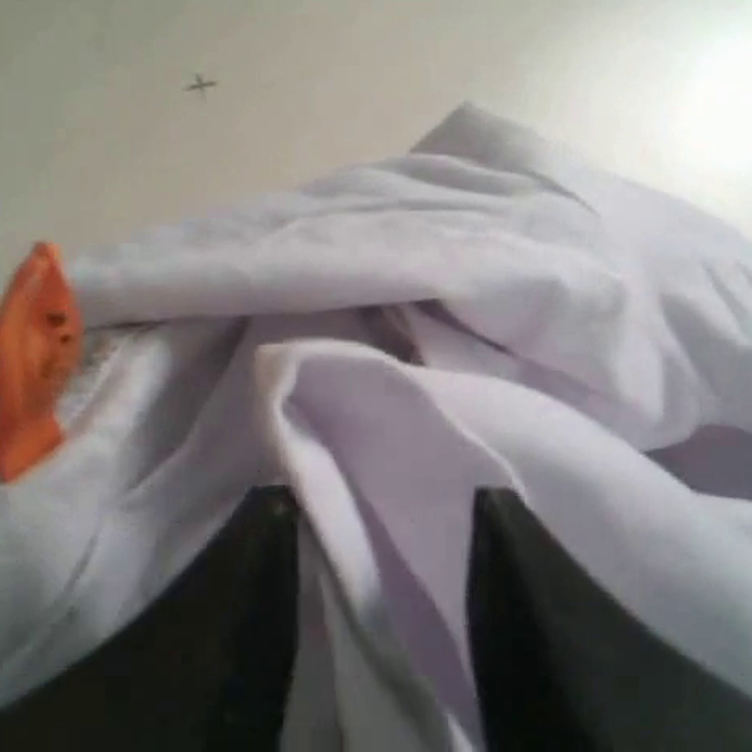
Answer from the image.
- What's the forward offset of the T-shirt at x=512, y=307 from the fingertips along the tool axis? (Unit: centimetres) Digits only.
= 7.5
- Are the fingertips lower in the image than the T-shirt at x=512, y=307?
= yes
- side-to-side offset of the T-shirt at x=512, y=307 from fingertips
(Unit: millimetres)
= right 29
